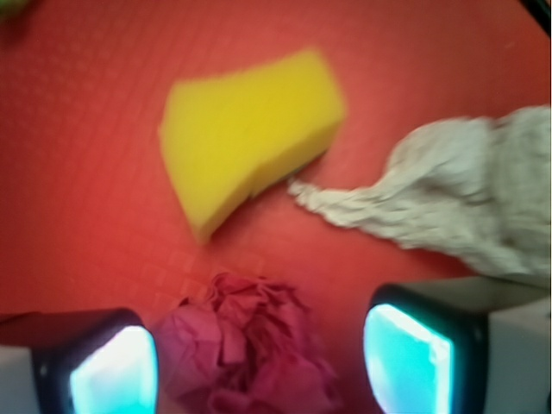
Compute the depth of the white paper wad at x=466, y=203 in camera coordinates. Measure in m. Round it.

0.09 meters

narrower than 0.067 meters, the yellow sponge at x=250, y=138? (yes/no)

yes

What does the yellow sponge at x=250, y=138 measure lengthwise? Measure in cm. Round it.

6 centimeters

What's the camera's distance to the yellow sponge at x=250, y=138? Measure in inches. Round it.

3 inches

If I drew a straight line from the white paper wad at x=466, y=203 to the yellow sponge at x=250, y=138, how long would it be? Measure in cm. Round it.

8 centimeters

